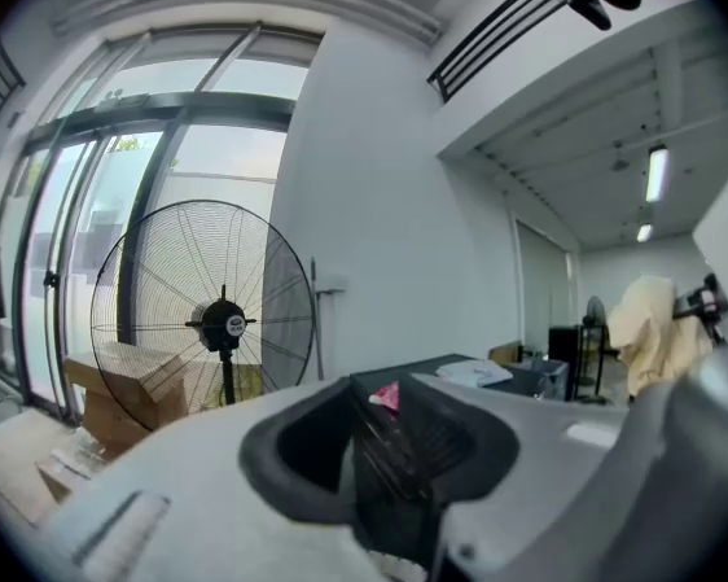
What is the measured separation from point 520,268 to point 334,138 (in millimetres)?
2163

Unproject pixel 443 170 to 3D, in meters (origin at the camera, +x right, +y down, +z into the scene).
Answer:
(0.672, -1.017, 1.408)

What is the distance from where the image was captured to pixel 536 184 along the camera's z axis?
1.852 meters

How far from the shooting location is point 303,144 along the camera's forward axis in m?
0.968

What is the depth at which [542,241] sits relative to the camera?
7.141 ft

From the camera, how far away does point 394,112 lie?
4.069 ft

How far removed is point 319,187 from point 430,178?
0.897 m

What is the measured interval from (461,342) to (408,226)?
3.179 feet

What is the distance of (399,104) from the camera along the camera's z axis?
1265 millimetres

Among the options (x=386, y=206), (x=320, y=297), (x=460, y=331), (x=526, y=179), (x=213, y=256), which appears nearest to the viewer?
(x=213, y=256)

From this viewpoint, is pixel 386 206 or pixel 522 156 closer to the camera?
pixel 386 206

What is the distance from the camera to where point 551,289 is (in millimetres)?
2243

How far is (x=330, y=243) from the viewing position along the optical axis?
102.9 centimetres

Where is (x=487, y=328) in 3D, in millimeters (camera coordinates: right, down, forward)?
(1086, 343, 1538)

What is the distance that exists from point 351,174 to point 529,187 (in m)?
2.569

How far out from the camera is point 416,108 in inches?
52.73

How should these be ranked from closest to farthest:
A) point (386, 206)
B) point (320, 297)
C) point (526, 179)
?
point (320, 297) → point (386, 206) → point (526, 179)

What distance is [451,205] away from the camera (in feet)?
4.650

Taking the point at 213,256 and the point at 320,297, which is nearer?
the point at 213,256

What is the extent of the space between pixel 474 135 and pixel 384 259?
1.232m

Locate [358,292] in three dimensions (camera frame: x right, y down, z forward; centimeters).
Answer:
(-3.2, 0.7, 108.4)

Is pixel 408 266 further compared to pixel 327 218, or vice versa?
pixel 408 266

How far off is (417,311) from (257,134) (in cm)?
181.8
